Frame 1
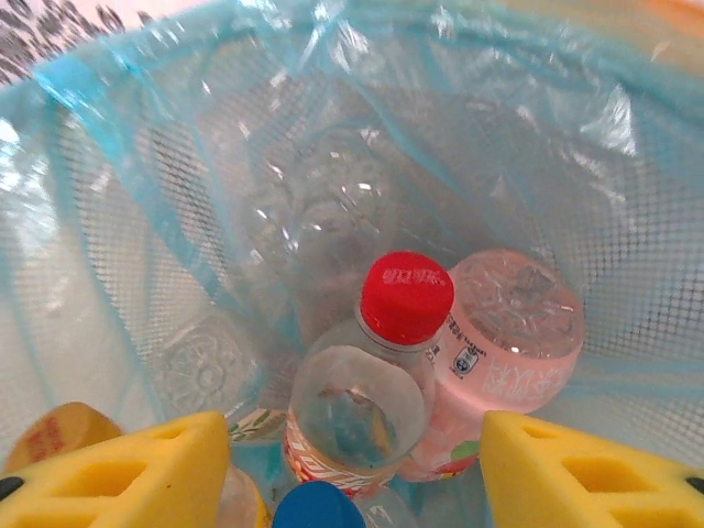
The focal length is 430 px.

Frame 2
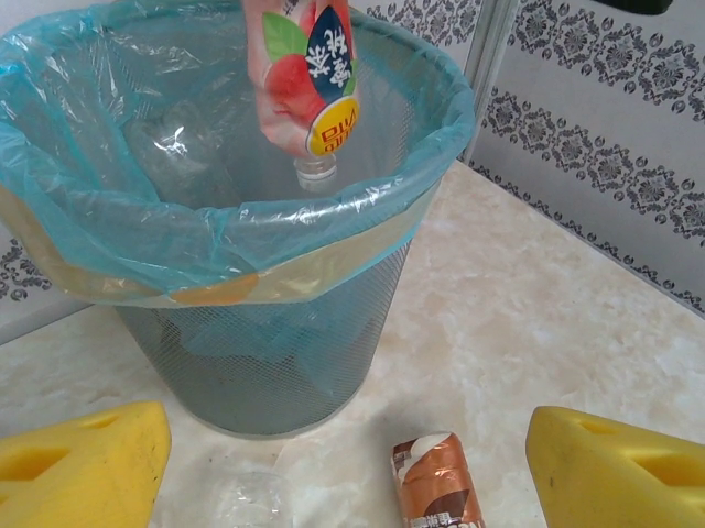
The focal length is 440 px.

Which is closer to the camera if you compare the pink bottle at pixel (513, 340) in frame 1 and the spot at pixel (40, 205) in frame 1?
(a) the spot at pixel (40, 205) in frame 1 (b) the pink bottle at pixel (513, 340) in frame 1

a

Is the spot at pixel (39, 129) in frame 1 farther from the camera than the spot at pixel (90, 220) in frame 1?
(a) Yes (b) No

b

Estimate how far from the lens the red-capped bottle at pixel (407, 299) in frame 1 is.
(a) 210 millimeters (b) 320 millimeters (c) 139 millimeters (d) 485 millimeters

c

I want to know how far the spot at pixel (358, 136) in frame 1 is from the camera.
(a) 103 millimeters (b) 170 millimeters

b

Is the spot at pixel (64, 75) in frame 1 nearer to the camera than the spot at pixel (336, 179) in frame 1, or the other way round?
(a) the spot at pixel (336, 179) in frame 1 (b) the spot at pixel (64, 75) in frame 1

b

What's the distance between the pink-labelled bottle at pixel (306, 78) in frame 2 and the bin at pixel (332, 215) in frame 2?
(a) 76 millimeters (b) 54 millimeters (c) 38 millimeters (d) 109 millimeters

d

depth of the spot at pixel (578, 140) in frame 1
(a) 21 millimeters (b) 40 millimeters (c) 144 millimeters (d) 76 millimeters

c

